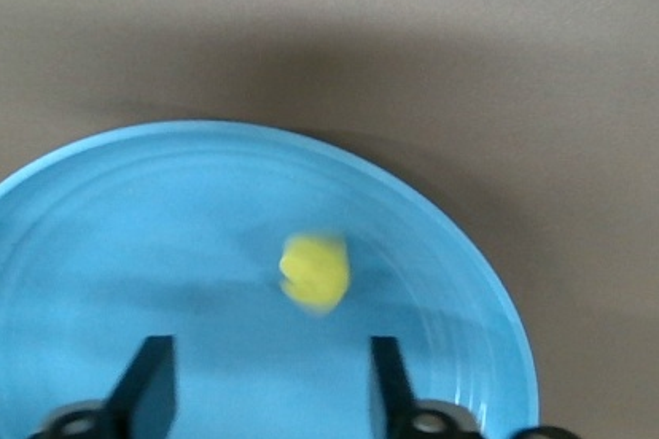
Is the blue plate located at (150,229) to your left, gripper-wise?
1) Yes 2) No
1
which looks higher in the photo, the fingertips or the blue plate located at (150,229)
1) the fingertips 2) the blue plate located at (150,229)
2
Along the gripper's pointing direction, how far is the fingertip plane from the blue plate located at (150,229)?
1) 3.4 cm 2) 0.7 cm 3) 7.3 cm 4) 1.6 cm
1
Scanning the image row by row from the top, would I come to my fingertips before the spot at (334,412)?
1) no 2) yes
2
